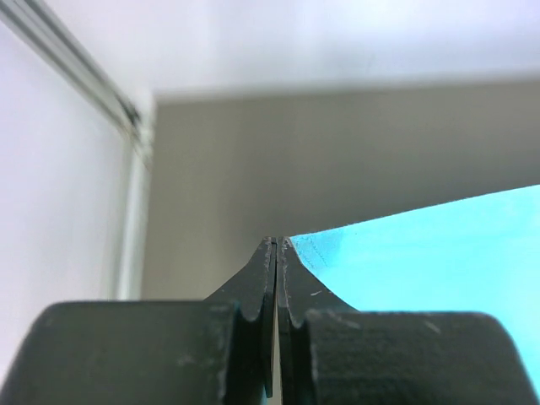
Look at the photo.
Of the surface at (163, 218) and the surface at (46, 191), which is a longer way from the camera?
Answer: surface at (163, 218)
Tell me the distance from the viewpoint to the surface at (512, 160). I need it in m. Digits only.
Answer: 0.406
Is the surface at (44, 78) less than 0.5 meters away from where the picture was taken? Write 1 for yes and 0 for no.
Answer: 1
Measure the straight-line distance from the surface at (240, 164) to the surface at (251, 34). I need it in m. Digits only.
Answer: 0.155
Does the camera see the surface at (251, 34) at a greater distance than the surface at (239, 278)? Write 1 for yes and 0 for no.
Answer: 1
